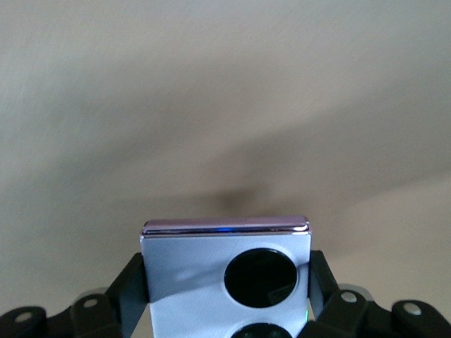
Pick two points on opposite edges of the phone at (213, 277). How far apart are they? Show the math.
True span ≈ 7.0 cm
Edge pixels: (146, 277), (308, 277)
Apparent span = 308 − 146 = 162 px
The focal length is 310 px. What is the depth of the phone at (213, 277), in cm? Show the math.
Depth = focal length × true span / apparent span = 310 × 7.0 / 162 = 13.4 cm
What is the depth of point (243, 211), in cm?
20.0
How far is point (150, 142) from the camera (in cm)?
18.0
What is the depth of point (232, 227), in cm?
13.0
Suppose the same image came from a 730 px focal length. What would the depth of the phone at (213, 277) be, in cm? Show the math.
Depth = focal length × true span / apparent span = 730 × 7.0 / 162 = 31.5 cm
